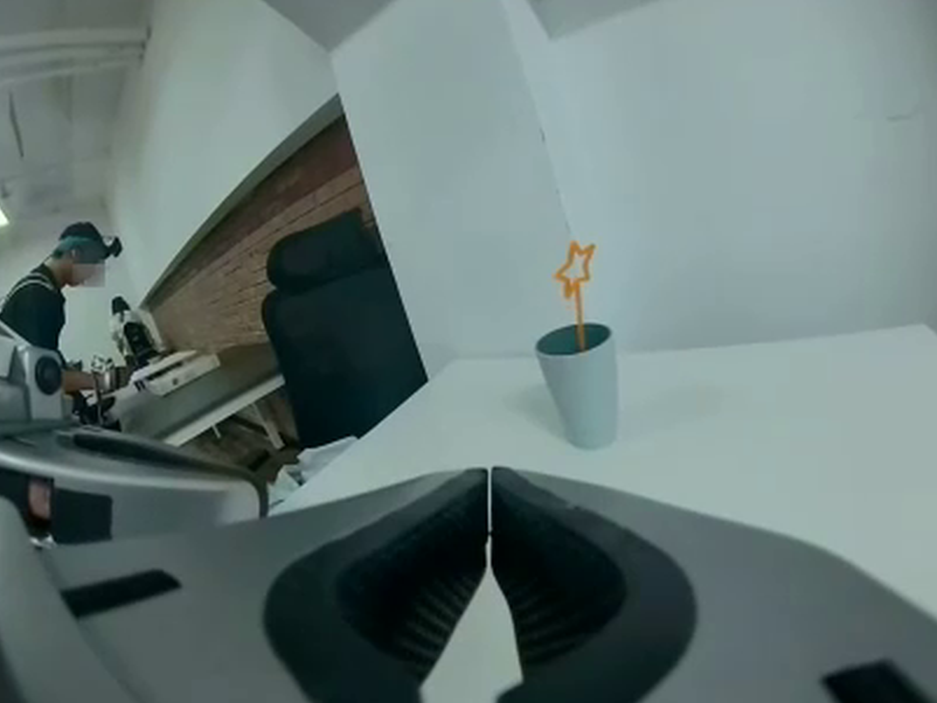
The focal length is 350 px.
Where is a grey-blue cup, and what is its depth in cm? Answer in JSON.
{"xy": [580, 379], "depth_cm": 31.6}
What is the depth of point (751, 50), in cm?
42.5
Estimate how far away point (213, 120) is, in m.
1.02
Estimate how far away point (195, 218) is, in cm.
136.2
